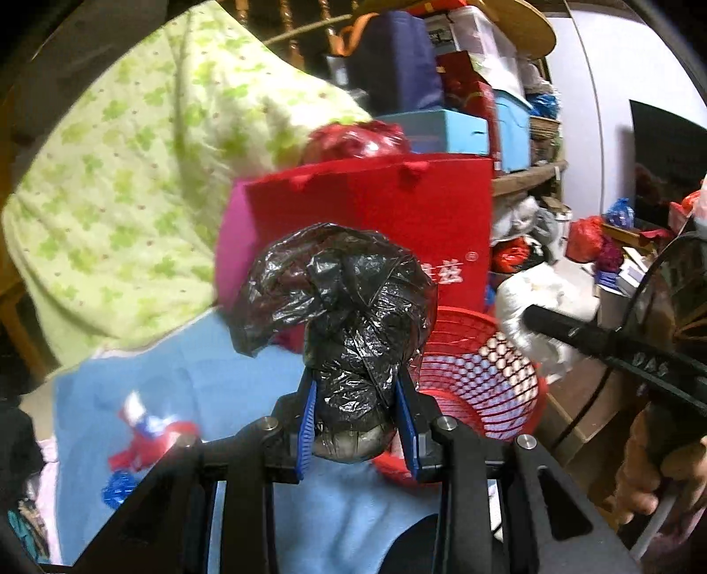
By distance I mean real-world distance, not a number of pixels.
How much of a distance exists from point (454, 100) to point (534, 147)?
78.5 cm

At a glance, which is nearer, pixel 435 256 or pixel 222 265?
pixel 435 256

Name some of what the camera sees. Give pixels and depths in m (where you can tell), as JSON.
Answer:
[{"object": "white wad", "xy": [517, 300], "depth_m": 0.153}, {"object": "red mesh basket", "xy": [481, 379]}, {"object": "crumpled black plastic bag", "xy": [340, 300], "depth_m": 0.108}, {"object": "light blue cloth", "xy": [212, 388], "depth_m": 0.464}]

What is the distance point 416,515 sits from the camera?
0.763ft

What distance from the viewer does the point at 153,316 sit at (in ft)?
2.43

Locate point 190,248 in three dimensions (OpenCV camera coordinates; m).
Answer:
(-0.607, -0.202, 0.869)

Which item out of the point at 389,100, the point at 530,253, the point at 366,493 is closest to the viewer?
the point at 366,493

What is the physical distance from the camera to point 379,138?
46.2 centimetres

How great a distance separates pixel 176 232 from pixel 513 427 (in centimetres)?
111.2

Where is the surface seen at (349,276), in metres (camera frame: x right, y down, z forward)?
(-0.001, -0.011, 0.111)

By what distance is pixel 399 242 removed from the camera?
1.069 feet

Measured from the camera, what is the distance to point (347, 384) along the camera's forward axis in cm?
10.2

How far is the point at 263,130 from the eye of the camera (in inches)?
23.06

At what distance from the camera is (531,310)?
0.15 metres

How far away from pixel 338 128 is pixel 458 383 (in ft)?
1.69

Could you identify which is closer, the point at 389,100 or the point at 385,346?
the point at 385,346

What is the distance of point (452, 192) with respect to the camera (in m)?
0.29

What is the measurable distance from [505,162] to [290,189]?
0.83 meters
